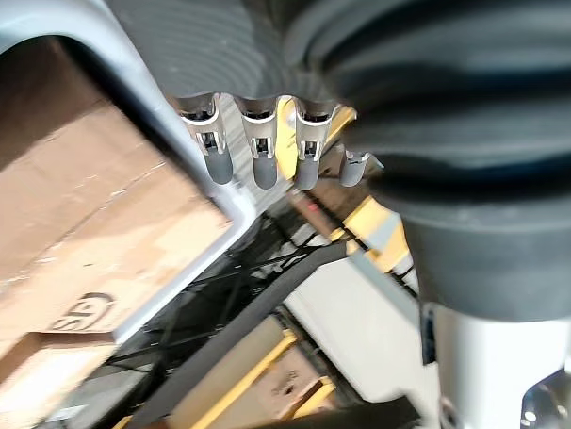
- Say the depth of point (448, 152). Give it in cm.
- roughly 4.9 cm
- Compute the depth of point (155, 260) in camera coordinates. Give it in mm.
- roughly 426 mm
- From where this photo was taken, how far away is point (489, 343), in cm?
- roughly 5.9 cm
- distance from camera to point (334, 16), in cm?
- roughly 5.3 cm
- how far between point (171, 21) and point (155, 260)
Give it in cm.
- roughly 41.2 cm
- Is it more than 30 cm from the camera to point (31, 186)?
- no
